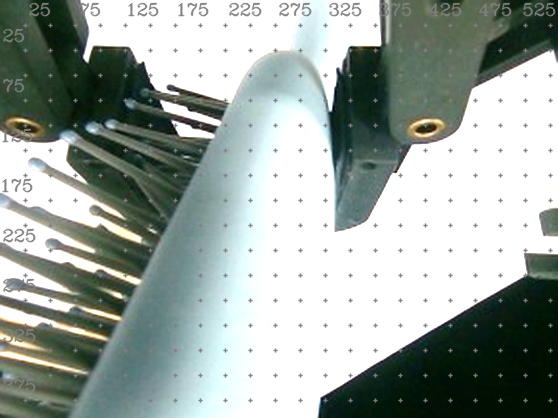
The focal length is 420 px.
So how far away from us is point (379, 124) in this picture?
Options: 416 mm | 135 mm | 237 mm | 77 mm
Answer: 77 mm
